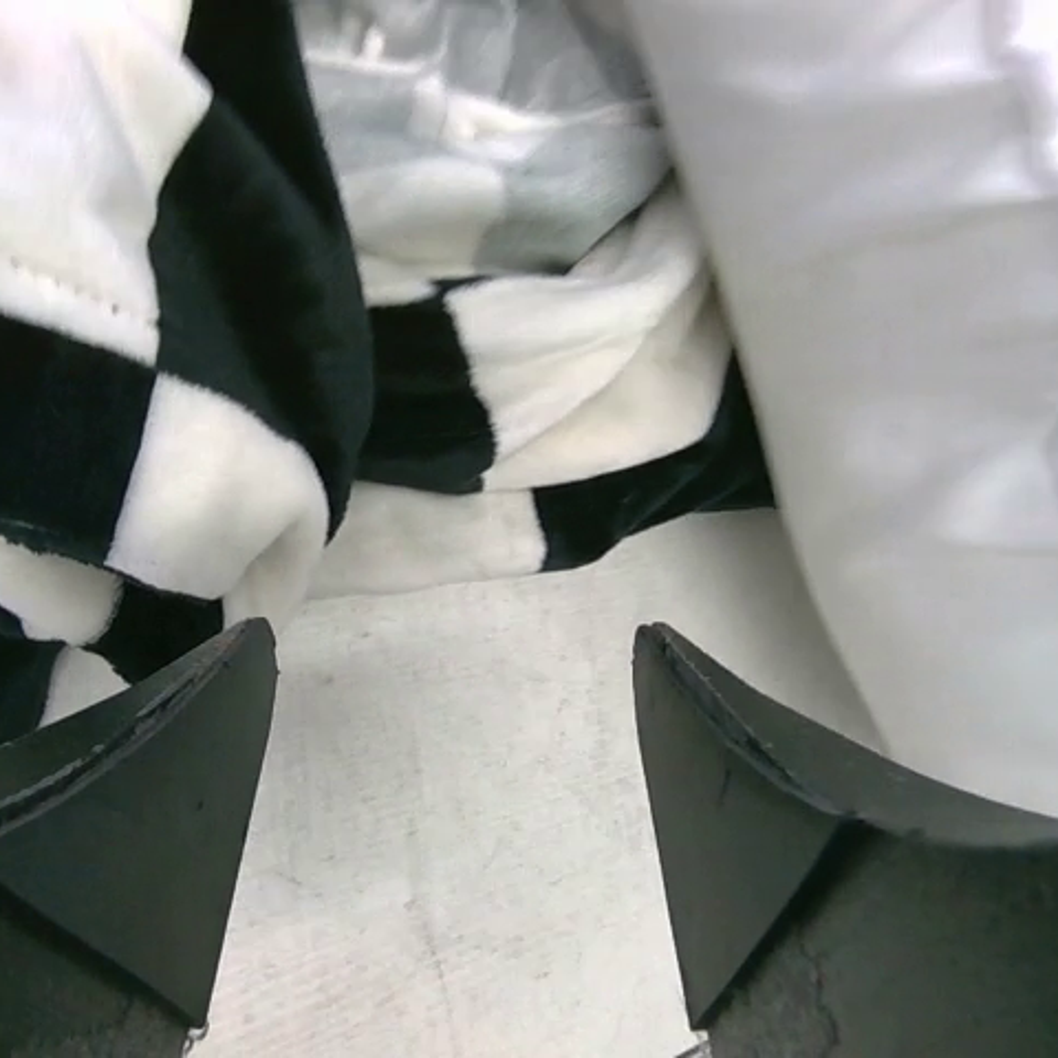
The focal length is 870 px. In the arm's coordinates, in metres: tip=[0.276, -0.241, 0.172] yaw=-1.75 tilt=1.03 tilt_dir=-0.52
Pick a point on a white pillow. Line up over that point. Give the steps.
White pillow: at (944, 188)
Spot straight below the gripper: (253, 611)
Gap right in the picture ≈ 0.127 m
Gap up in the picture ≈ 0.106 m
Picture right, in the arm's axes = (cos(yaw), sin(yaw)) = (cos(-1.75), sin(-1.75)) = (-0.178, -0.984)
Picture up, in the arm's axes = (-sin(yaw), cos(yaw)) = (0.984, -0.178)
Move = gap right * picture right + gap up * picture up = 0.127 * (-0.178, -0.984) + 0.106 * (0.984, -0.178) = (0.082, -0.144) m
Target = tip + move = (0.276, -0.241) + (0.082, -0.144) = (0.358, -0.385) m
Length of the move = sqrt(0.082^2 + (-0.144)^2) = 0.166 m
Lined up already (within 0.02 m)? 0.166 >= 0.02, so no
